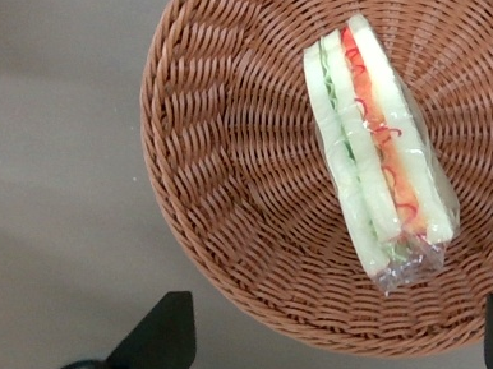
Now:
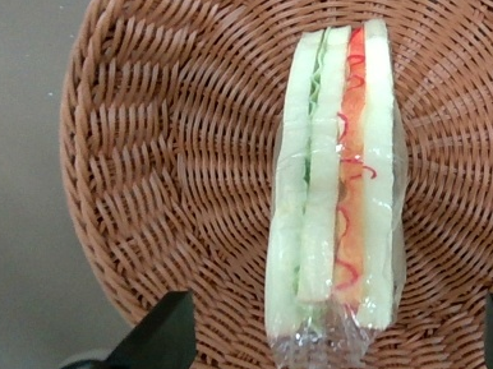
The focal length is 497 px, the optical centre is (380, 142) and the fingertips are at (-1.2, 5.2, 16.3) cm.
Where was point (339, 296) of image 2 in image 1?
[409, 228]
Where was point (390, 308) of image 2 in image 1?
[449, 223]
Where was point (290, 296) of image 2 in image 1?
[373, 242]
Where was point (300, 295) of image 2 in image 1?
[380, 238]
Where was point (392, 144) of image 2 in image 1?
[405, 105]
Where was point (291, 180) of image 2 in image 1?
[340, 161]
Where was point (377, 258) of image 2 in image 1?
[424, 191]
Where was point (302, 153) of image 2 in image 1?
[340, 139]
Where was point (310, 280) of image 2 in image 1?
[382, 224]
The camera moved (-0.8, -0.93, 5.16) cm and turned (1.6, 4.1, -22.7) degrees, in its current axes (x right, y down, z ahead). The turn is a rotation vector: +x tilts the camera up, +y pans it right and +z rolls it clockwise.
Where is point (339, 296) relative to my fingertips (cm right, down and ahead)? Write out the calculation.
In image 1: (409, 228)
Lens distortion: small
With the camera's turn undone = (409, 228) rotated by (-1.6, -4.1, 22.7) degrees = (336, 240)
Disparity in y = 240 - 296 = -56 px
Pixels from centre = 240 - 142 = 98 px
Depth = (focal length * move down - pixels from centre * move ahead) / disparity = (497 * (-0.93) - 98 * 5.16) / (-56) = (-462.21 - 505.68) / (-56) = -967.89 / (-56) = 17.3 cm
Right of the camera = (x - centre x) * depth / focal length = (339 - 380) * 17.3 / 497 = -1.4 cm
Down from the camera = (y - centre y) * depth / focal length = (296 - 142) * 17.3 / 497 = 5.4 cm
Offset = (right, down, depth) - fingertips = (-1.4, 5.4, 17.3) - (-1.2, 5.2, 16.3) = (-0.2, 0.2, 1.0) cm
Between the fingers? maybe
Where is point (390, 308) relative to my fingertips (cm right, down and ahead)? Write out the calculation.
In image 1: (449, 223)
Lens distortion: small
With the camera's turn undone = (449, 223) rotated by (-1.6, -4.1, 22.7) degrees = (375, 250)
Disparity in y = 250 - 308 = -58 px
Pixels from centre = 250 - 142 = 108 px
Depth = (focal length * move down - pixels from centre * move ahead) / disparity = (497 * (-0.93) - 108 * 5.16) / (-58) = (-462.21 - 557.28) / (-58) = -1019.49 / (-58) = 17.6 cm
Right of the camera = (x - centre x) * depth / focal length = (390 - 380) * 17.6 / 497 = 0.4 cm
Down from the camera = (y - centre y) * depth / focal length = (308 - 142) * 17.6 / 497 = 5.9 cm
Offset = (right, down, depth) - fingertips = (0.4, 5.9, 17.6) - (-1.2, 5.2, 16.3) = (1.6, 0.7, 1.3) cm
Between the fingers? maybe
